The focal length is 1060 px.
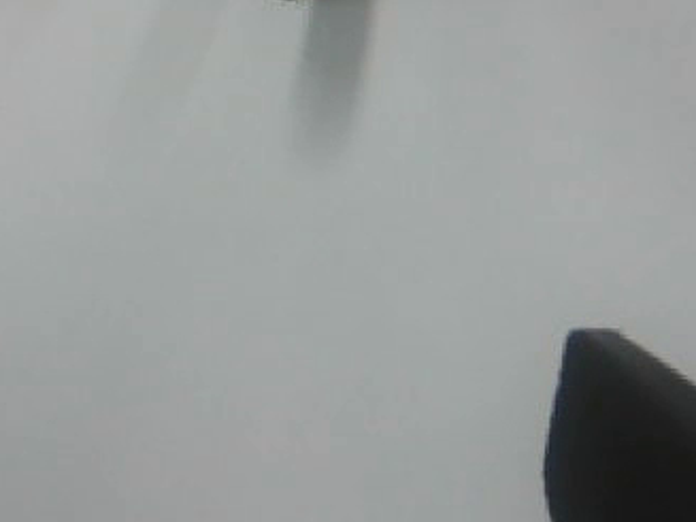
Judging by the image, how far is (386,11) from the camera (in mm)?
558

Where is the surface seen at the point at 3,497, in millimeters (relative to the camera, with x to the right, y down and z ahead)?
(-120, 82, 373)

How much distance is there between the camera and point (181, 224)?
17.84 inches

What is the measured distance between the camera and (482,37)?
1.825 ft

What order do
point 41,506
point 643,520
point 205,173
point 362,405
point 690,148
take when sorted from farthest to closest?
point 690,148
point 205,173
point 362,405
point 41,506
point 643,520

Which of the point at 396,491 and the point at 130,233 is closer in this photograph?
the point at 396,491

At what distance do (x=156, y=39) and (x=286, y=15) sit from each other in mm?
71

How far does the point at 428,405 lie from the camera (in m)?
0.42

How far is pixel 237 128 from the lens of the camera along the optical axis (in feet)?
1.61

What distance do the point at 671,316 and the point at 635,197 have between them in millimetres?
64

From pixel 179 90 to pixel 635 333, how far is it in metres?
0.23

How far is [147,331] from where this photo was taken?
0.42 m

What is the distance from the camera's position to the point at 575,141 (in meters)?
0.52

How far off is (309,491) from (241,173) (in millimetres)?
148

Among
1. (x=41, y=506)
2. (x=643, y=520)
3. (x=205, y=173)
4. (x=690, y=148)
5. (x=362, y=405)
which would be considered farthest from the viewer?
(x=690, y=148)

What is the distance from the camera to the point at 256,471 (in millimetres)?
395

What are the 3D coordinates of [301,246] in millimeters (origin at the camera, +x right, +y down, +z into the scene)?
(-20, -6, 457)

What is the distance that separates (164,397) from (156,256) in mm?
65

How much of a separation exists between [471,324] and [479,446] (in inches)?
2.07

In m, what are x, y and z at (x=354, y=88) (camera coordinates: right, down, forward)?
(0.004, -0.084, 0.519)

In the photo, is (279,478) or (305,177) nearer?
(279,478)

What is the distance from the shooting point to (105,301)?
425mm
